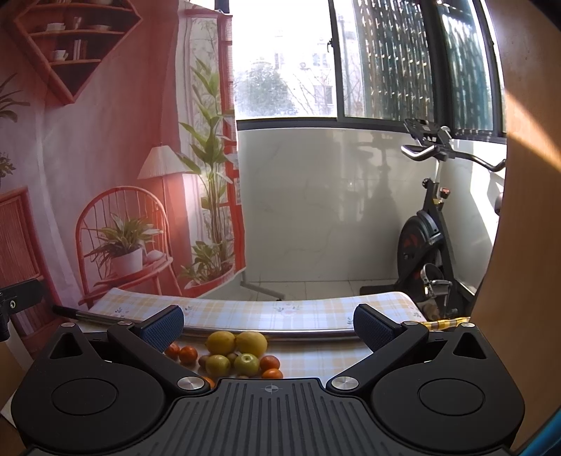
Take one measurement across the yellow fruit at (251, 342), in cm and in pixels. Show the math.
Actual span ≈ 6.4 cm
Opposite edges: (235, 338), (267, 347)
Apparent span = √((267 − 235)² + (347 − 338)²) = 33 px
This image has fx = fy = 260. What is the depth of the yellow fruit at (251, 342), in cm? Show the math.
Distance from the camera = focal length × actual span ÷ apparent span = 260 × 6.4 ÷ 33 = 50.4 cm
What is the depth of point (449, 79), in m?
1.191
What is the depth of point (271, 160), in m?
1.469
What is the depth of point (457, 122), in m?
1.248
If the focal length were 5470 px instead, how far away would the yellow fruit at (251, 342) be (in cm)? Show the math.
Distance from the camera = focal length × actual span ÷ apparent span = 5470 × 6.4 ÷ 33 = 1060.8 cm
